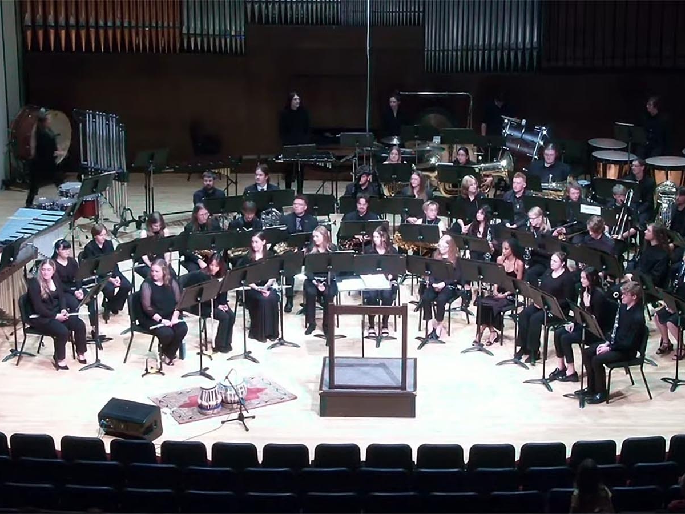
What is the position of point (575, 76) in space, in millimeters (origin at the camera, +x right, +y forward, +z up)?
(3889, 20427, 3004)

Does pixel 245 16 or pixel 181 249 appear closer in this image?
pixel 181 249

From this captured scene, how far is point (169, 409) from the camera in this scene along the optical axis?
10926 mm

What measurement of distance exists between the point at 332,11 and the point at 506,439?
11.2 m

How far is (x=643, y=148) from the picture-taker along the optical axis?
732 inches

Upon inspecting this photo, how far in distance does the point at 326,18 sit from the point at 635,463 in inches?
497

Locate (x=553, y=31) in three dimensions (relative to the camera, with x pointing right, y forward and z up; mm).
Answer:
(3443, 19990, 3685)

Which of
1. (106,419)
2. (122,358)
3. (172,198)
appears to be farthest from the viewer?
(172,198)

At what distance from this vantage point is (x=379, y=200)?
47.4 feet

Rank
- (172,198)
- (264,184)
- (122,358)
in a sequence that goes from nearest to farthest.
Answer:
(122,358) < (264,184) < (172,198)

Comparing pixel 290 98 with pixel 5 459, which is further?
pixel 290 98

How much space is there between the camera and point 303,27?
20221 millimetres

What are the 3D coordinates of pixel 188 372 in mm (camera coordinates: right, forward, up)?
(-1494, 11903, -1122)

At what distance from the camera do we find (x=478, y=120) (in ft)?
68.0

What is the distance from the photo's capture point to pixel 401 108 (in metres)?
20.6

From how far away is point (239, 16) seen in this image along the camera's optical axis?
19895 millimetres

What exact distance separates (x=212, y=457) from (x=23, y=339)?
172 inches

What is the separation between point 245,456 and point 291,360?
3503 millimetres

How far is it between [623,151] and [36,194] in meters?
8.89

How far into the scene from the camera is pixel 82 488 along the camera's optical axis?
8333mm

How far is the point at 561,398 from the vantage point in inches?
441

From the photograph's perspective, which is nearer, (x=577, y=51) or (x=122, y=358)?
(x=122, y=358)

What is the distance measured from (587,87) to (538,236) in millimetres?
8393
